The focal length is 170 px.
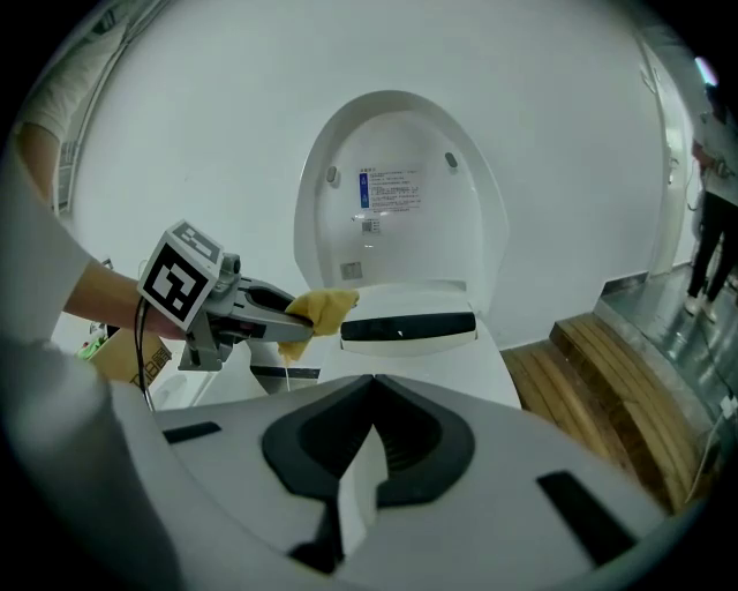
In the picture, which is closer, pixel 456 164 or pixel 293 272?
pixel 456 164

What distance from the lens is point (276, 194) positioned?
42.6cm

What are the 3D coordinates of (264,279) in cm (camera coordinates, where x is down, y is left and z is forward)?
(-4.3, 37.5, 55.3)

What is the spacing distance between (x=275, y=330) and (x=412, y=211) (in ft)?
1.126

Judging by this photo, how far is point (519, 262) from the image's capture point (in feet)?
1.636

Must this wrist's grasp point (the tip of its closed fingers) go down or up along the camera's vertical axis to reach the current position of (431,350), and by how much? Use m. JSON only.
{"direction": "down", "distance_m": 0.067}

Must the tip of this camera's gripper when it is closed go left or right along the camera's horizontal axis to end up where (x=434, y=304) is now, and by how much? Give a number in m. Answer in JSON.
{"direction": "right", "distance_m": 0.148}

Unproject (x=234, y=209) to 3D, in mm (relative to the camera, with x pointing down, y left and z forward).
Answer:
(-267, 442, 446)

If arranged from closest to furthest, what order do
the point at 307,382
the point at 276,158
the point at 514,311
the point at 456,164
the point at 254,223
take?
the point at 456,164 → the point at 276,158 → the point at 254,223 → the point at 514,311 → the point at 307,382

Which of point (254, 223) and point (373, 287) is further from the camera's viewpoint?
point (254, 223)

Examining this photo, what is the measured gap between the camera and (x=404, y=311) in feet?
1.241

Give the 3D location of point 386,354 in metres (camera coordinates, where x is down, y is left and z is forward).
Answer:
(0.132, -0.032, 0.354)

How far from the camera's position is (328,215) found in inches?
14.65

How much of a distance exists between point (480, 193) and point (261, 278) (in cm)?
68.7

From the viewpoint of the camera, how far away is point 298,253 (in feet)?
1.092

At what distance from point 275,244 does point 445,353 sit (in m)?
0.557

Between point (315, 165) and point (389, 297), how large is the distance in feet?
1.129

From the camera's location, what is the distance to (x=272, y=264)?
527 mm

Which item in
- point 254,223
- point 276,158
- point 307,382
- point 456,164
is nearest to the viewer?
point 456,164

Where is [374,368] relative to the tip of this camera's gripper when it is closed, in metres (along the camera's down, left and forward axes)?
(0.105, -0.012, 0.236)

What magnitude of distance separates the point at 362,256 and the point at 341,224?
3.45 inches

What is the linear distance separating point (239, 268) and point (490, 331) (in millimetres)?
831

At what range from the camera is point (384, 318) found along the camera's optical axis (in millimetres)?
374

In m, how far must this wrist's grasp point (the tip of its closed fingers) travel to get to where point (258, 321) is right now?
0.125

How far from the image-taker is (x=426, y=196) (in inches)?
13.48

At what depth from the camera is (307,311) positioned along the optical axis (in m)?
0.200

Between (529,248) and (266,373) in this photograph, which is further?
(266,373)
